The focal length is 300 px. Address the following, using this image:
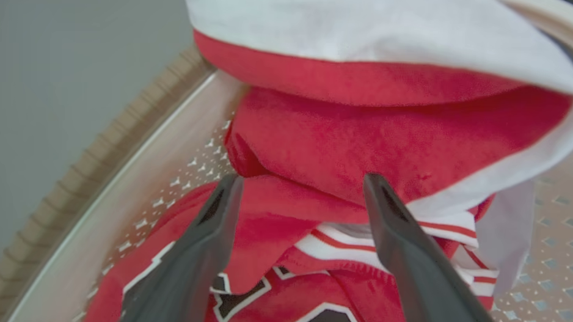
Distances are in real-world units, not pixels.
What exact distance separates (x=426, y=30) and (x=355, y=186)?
57 mm

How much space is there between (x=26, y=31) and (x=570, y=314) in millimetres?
449

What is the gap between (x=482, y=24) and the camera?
0.080 meters

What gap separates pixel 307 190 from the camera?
0.124 meters

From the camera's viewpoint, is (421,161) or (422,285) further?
(421,161)

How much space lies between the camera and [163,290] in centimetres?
6.3

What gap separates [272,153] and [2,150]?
0.867 feet

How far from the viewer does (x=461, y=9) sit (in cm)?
8.1

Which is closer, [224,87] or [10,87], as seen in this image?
[224,87]

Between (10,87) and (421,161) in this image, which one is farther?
(10,87)

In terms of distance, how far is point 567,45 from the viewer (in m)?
0.107

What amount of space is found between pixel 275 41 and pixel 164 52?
0.209m

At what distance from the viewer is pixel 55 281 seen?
4.37 inches

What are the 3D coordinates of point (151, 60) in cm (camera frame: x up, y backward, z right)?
(9.0, -26.7, -12.0)

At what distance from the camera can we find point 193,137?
5.29 inches

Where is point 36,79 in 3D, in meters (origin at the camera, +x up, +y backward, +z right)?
(0.072, -0.259, -0.218)

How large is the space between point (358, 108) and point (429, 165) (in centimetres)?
3.2

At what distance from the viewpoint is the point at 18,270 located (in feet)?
0.323

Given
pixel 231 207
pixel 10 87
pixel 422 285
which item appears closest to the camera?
pixel 422 285

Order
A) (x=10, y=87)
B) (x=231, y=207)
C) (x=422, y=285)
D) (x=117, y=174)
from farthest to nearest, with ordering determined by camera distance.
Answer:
(x=10, y=87)
(x=117, y=174)
(x=231, y=207)
(x=422, y=285)

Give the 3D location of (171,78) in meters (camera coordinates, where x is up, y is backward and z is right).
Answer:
(0.030, -0.108, -0.041)

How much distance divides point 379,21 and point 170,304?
0.092m

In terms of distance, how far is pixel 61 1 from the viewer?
270 millimetres
